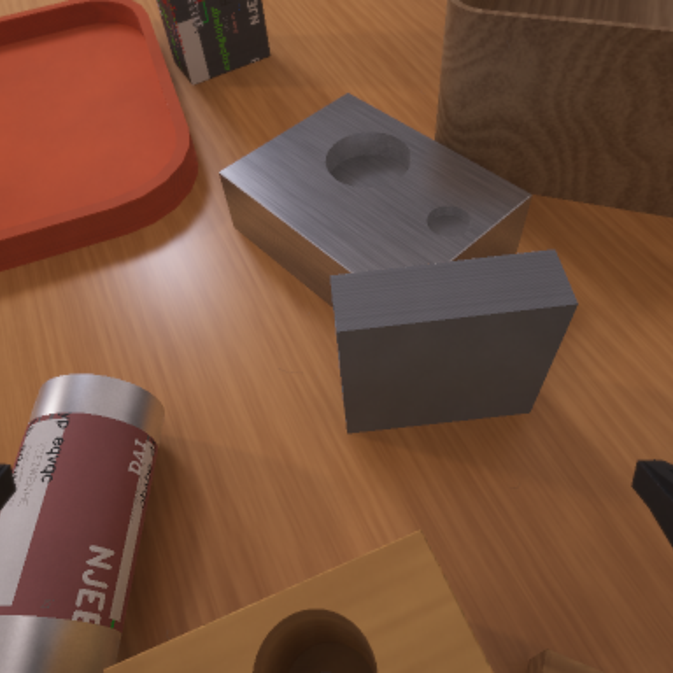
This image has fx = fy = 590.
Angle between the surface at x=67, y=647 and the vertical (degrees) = 44
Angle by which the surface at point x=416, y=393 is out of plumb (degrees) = 0
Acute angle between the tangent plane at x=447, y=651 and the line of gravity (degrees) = 90
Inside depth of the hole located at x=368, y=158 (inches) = 0.5
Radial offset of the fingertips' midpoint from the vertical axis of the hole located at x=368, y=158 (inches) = 7.6
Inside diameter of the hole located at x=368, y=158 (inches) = 1.6
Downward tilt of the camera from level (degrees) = 55
